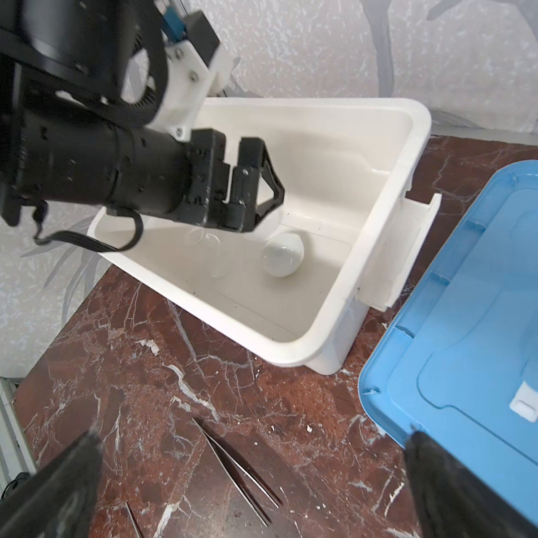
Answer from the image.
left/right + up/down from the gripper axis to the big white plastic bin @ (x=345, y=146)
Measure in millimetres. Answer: right: 106 mm, up: 53 mm
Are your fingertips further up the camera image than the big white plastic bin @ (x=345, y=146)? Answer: no
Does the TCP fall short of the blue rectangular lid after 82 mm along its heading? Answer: yes
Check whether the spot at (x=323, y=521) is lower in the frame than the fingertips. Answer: yes
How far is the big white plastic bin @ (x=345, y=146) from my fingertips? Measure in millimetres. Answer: approx. 303 mm
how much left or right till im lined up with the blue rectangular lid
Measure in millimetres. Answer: right: 262 mm
